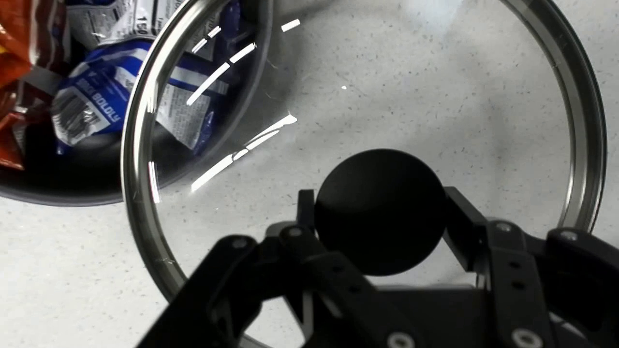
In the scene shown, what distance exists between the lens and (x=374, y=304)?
0.08m

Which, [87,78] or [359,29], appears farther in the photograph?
[359,29]

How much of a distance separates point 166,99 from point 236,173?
0.327 ft

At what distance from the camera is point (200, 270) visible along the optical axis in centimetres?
10.2

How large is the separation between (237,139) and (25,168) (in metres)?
0.15

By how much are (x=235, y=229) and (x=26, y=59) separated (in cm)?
19.6

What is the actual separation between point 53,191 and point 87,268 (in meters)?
0.12

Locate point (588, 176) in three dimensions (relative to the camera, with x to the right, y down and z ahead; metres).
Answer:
(0.163, 0.004, 0.209)

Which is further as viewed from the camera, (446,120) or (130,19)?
(446,120)

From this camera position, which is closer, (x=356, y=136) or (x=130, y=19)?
(x=130, y=19)

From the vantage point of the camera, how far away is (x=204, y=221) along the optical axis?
1.058 feet

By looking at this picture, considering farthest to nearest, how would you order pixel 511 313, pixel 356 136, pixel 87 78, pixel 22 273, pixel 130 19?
pixel 22 273 → pixel 356 136 → pixel 87 78 → pixel 130 19 → pixel 511 313

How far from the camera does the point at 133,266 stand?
33.4cm

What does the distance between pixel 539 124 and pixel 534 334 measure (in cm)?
29.9

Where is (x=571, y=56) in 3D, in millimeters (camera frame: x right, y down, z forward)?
(144, -63, 196)

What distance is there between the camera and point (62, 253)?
0.32m

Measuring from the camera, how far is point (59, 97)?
22.6cm

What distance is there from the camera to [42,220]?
31.2 cm

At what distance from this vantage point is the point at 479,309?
0.09 m

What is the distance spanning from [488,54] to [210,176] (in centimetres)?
25.5

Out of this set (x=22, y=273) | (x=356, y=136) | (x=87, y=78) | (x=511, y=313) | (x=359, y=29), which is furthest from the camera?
(x=22, y=273)

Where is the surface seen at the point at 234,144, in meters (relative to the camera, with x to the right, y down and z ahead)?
(-0.067, -0.022, 0.301)

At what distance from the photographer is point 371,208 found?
0.15 meters
